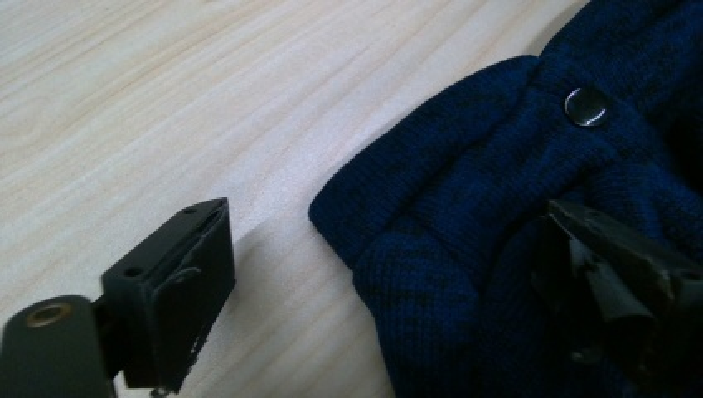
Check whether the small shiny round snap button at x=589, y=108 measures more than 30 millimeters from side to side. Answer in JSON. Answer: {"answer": false}
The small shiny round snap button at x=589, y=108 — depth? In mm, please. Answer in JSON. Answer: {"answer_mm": 101}
